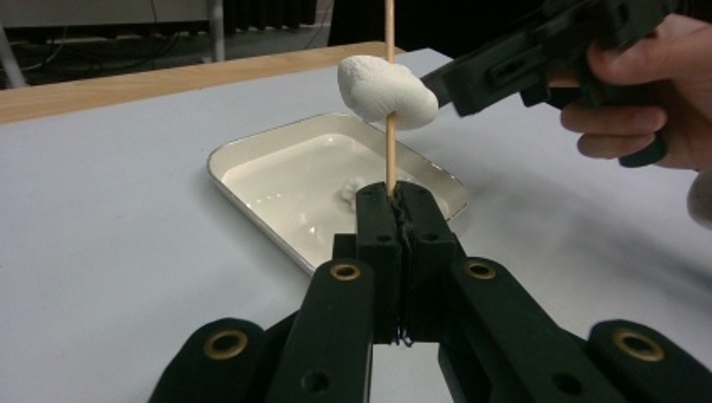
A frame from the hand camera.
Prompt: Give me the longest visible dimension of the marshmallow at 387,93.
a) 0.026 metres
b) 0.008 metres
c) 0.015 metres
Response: a) 0.026 metres

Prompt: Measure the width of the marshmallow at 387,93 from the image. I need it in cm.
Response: 1.4 centimetres

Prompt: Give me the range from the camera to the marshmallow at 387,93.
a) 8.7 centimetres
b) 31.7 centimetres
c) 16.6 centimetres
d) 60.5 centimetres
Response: a) 8.7 centimetres

